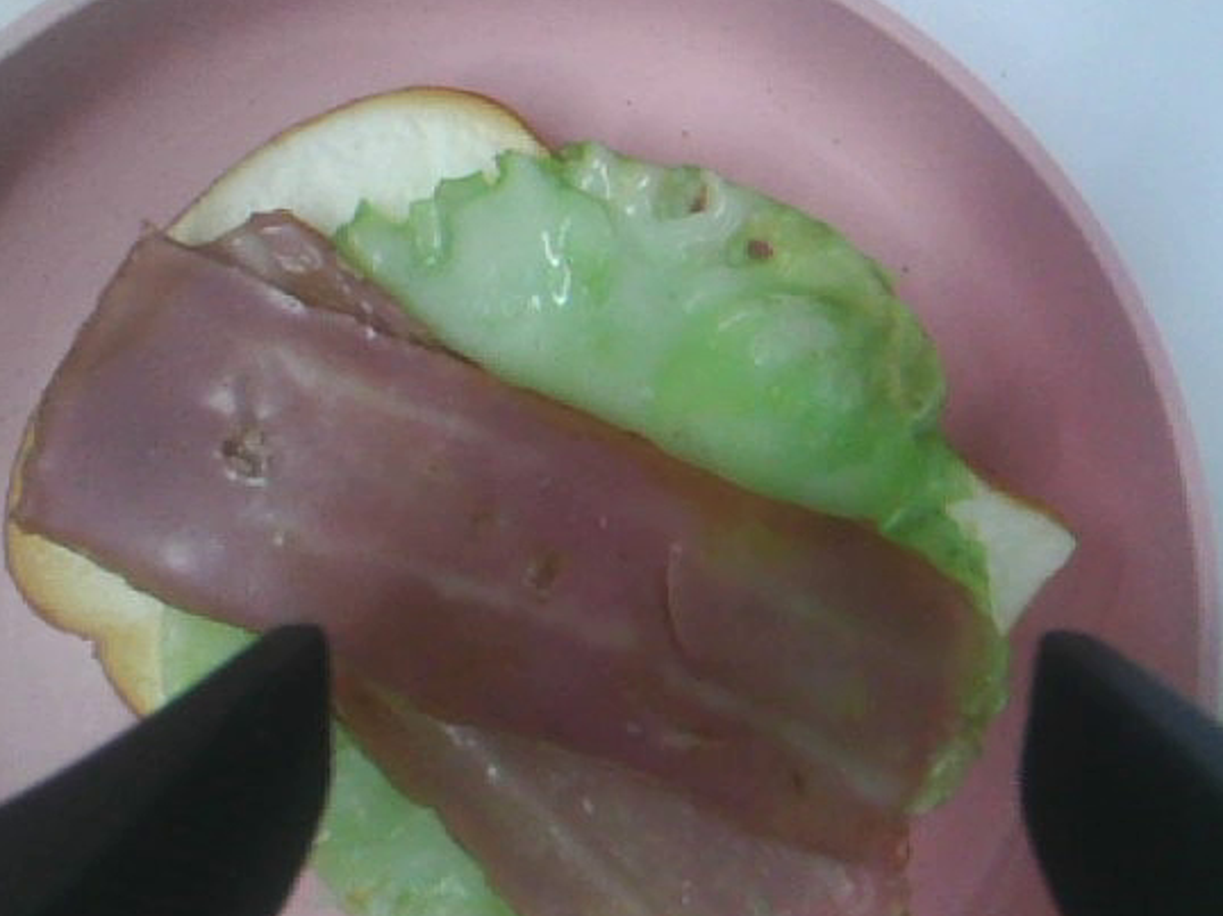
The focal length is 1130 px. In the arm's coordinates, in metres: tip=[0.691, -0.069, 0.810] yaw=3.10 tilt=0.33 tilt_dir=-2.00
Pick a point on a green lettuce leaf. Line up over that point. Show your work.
Green lettuce leaf: at (683, 323)
Going straight down, the gripper lands at: (645, 634)
Offset right in the image ≈ 0.006 m
Offset up in the image ≈ 0.042 m
Image right, in the arm's axes = (cos(yaw), sin(yaw)) = (cos(3.10), sin(3.10)) = (-0.999, 0.042)
Image up, in the arm's axes = (-sin(yaw), cos(yaw)) = (-0.042, -0.999)
Move = offset right · image right + offset up · image up = 0.006 · (-0.999, 0.042) + 0.042 · (-0.042, -0.999) = (-0.008, -0.042) m
New position = tip + move = (0.691, -0.069) + (-0.008, -0.042) = (0.683, -0.111) m
Distance to move = √((-0.008)² + (-0.042)²) = 0.043 m
Lined up before the move (within 0.02 m)? 0.043 ≥ 0.02, so no
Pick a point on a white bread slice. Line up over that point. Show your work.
White bread slice: at (344, 153)
Going straight down, the gripper lands at: (645, 634)
Offset right in the image ≈ -0.041 m
Offset up in the image ≈ 0.065 m
Image right, in the arm's axes = (cos(yaw), sin(yaw)) = (cos(3.10), sin(3.10)) = (-0.999, 0.042)
Image up, in the arm's axes = (-sin(yaw), cos(yaw)) = (-0.042, -0.999)
Move = offset right · image right + offset up · image up = -0.041 · (-0.999, 0.042) + 0.065 · (-0.042, -0.999) = (0.038, -0.067) m
New position = tip + move = (0.691, -0.069) + (0.038, -0.067) = (0.729, -0.136) m
Distance to move = √(0.038² + (-0.067)²) = 0.077 m
Lined up before the move (within 0.02 m)? 0.077 ≥ 0.02, so no
